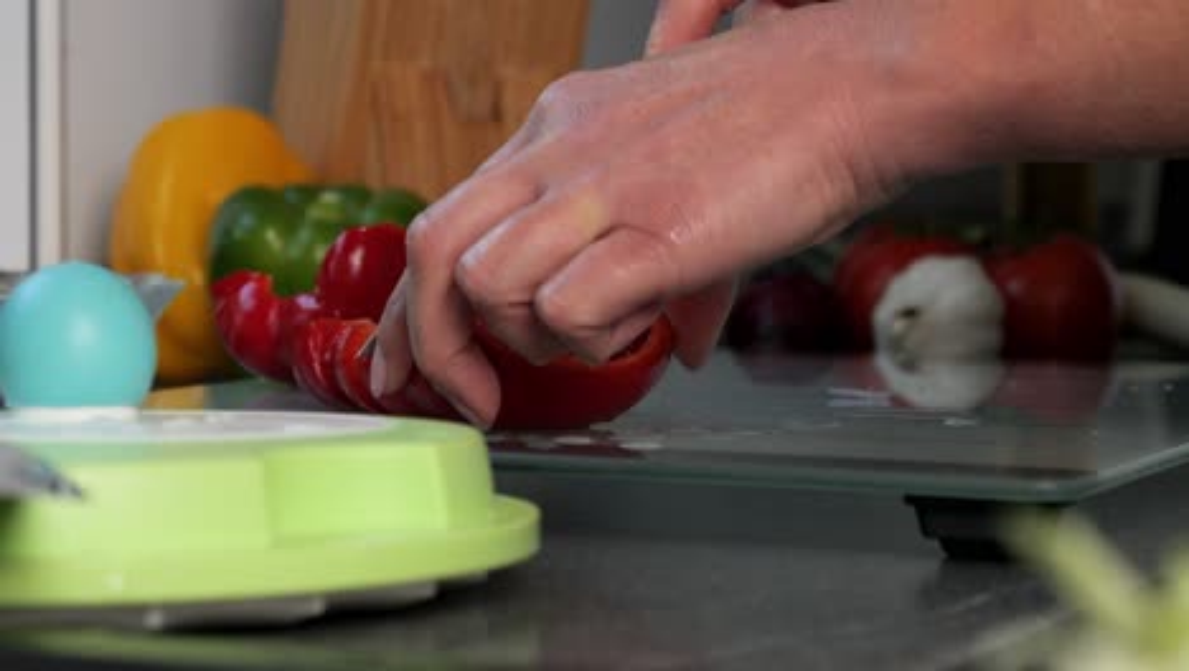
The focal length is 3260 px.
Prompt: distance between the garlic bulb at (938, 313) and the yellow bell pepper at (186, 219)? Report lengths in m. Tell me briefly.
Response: Around 0.32m.

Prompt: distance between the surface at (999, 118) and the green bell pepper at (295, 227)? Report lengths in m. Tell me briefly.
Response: Around 0.53m.

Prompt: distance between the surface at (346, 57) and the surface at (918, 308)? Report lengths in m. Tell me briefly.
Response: Around 0.27m.

